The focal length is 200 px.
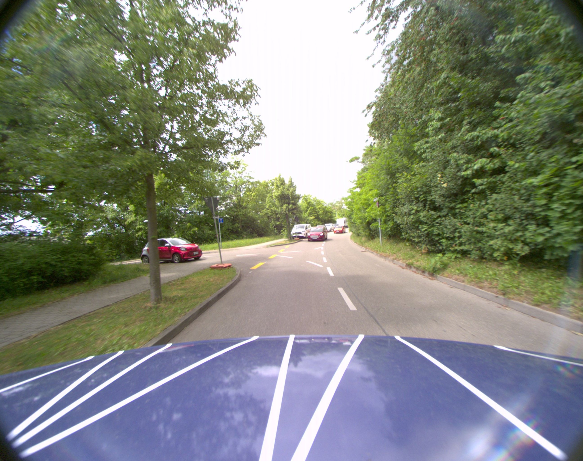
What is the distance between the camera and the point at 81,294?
5.62 meters

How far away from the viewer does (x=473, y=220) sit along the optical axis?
532 centimetres

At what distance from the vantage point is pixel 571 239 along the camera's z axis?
318cm

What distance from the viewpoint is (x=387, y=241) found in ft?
39.1

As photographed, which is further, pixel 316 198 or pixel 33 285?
pixel 316 198

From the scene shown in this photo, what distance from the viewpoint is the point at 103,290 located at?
614 cm

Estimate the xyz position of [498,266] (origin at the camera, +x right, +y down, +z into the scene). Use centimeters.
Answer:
(434, 70, 431)

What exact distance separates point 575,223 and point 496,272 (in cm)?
197

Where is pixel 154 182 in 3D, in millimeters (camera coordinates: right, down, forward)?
(-2282, -831, 3374)

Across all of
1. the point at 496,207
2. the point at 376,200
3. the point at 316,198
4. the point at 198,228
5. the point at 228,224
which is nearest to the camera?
the point at 496,207

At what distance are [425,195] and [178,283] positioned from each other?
870 cm

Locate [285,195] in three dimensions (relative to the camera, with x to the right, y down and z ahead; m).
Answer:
(-0.79, -3.98, 22.04)

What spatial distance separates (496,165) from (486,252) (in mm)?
2017

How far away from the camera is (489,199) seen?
4.53m

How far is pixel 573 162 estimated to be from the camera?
3232 millimetres

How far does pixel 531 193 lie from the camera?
3.62m

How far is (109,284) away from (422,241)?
1046 centimetres

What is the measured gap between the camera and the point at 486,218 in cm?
486

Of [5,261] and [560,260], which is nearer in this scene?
[560,260]

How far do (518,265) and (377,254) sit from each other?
665cm

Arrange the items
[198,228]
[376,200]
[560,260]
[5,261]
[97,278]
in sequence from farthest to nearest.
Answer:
1. [198,228]
2. [376,200]
3. [97,278]
4. [5,261]
5. [560,260]

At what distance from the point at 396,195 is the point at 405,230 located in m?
1.55

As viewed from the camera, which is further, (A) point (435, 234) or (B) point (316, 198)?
(B) point (316, 198)
